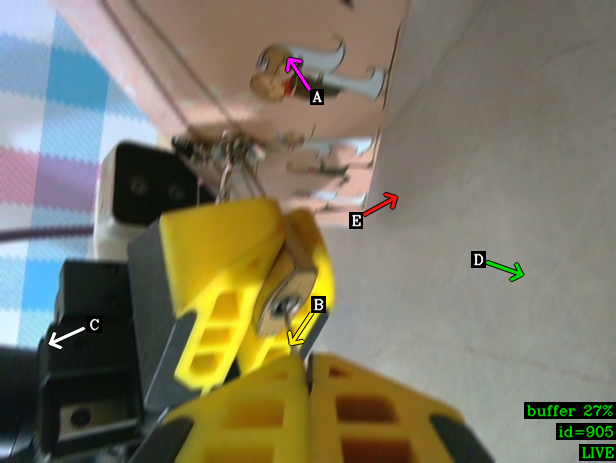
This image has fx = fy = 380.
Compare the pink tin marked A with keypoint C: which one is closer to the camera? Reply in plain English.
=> The pink tin marked A is closest.
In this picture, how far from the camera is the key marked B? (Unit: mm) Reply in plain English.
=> Estimated at 117 mm.
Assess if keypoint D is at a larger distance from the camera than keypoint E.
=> no
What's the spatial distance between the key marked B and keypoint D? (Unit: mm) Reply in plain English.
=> Approximately 100 mm.
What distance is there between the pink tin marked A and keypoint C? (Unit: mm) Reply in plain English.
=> Approximately 121 mm.
